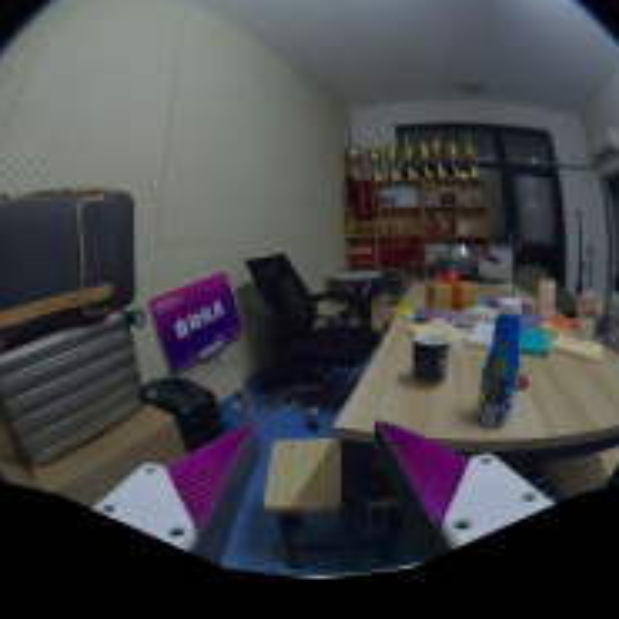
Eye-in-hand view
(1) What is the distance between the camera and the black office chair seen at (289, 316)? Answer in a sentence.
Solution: In camera coordinates, the black office chair seen at (289, 316) has a depth of 1.889 m.
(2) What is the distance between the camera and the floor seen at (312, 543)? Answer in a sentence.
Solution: In camera coordinates, the floor seen at (312, 543) has a depth of 0.875 m.
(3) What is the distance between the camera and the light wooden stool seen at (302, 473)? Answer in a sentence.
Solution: In camera coordinates, the light wooden stool seen at (302, 473) has a depth of 0.738 m.
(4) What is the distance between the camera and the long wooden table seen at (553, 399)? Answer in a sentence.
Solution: In camera coordinates, the long wooden table seen at (553, 399) has a depth of 0.416 m.
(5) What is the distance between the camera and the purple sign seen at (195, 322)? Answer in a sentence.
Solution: In camera coordinates, the purple sign seen at (195, 322) has a depth of 1.592 m.
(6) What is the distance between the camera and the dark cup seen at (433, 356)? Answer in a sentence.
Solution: In camera coordinates, the dark cup seen at (433, 356) has a depth of 0.555 m.
